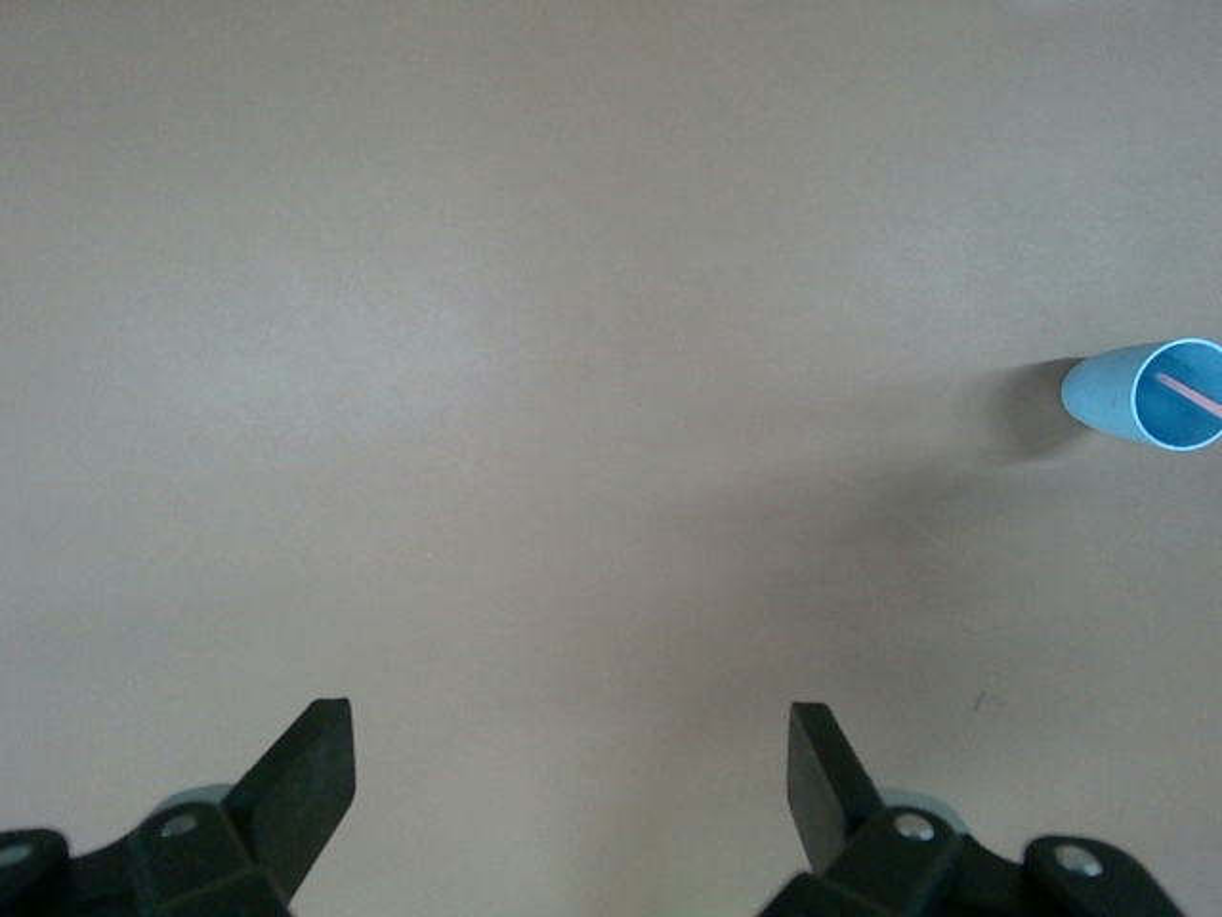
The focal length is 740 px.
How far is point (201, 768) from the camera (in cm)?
65.3
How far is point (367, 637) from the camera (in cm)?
63.7
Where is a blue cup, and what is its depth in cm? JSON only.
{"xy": [1117, 390], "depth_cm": 53.4}
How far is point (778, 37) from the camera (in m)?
0.572
